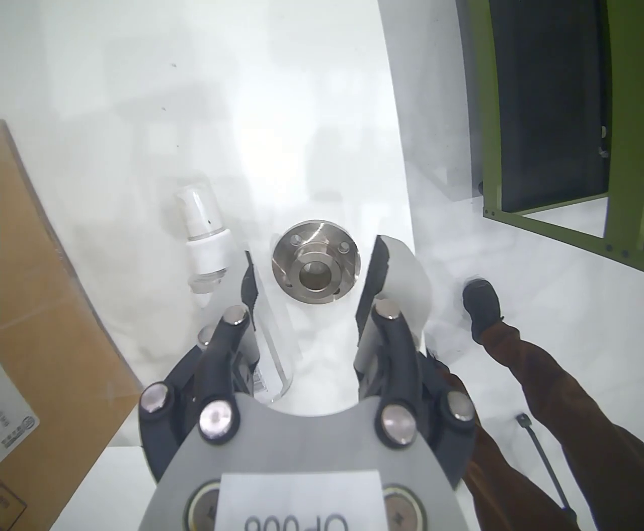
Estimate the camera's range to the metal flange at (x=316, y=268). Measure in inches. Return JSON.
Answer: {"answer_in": 5.6}
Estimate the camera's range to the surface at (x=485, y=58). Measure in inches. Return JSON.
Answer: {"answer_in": 19.6}
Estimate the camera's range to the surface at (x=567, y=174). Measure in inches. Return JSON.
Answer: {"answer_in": 21.1}
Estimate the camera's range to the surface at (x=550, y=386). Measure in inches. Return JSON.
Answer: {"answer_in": 21.3}
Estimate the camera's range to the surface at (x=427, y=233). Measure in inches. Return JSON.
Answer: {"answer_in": 29.9}
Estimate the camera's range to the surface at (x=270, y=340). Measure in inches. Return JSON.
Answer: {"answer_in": 6.9}
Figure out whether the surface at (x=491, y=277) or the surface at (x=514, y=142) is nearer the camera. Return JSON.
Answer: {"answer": "surface at (x=514, y=142)"}
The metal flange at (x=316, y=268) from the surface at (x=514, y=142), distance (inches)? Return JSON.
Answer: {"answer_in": 26.0}
